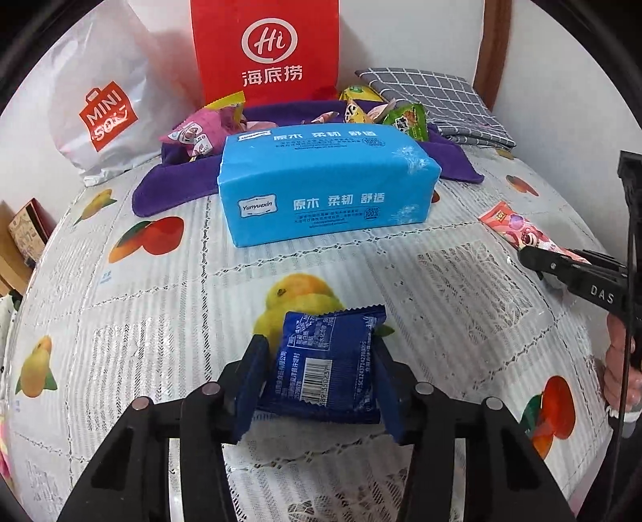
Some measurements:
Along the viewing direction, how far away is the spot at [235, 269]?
Along the camera's viewing axis, the spot at [235, 269] is 15.9 centimetres out.
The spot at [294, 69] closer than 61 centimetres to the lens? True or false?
true
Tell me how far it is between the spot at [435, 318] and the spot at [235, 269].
Straight-line distance, the spot at [435, 318] to the spot at [235, 269]: 13.1 centimetres.
